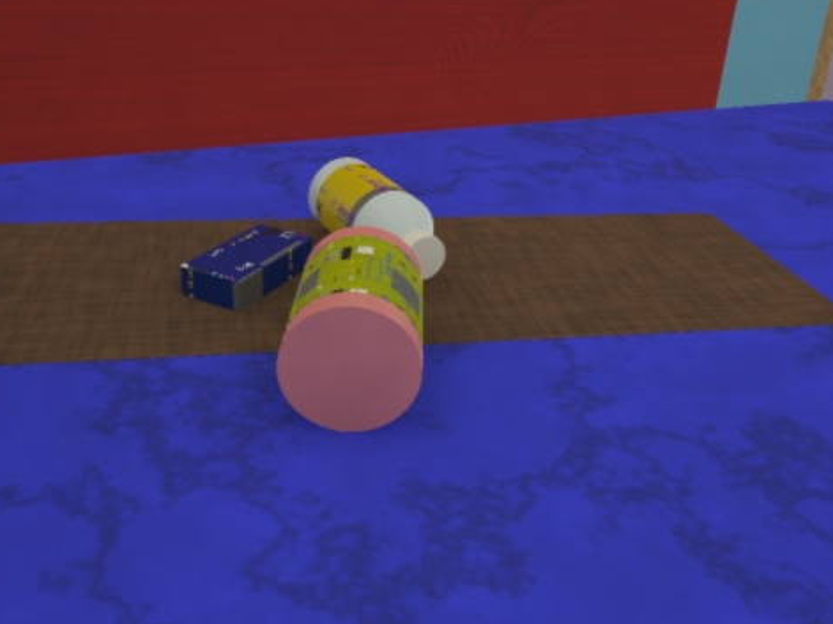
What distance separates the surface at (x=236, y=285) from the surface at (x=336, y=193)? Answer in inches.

~4.6 in.

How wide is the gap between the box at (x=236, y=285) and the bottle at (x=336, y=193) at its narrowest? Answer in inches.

~0.8 in.

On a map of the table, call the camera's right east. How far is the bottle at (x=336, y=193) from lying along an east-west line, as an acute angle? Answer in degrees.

~61 deg.

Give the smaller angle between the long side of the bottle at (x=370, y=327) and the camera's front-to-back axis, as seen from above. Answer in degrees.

~1 deg.

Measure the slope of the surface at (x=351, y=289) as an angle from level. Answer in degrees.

~4 deg.

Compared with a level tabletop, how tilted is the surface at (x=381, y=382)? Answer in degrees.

~90 deg.

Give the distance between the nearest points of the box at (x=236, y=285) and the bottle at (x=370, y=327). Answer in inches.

~1.7 in.

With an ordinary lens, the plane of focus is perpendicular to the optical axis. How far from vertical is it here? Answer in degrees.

~28 deg.

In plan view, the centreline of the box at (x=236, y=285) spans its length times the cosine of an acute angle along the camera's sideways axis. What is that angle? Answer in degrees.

~64 deg.

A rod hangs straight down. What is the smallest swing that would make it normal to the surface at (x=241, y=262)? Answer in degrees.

~0 deg.

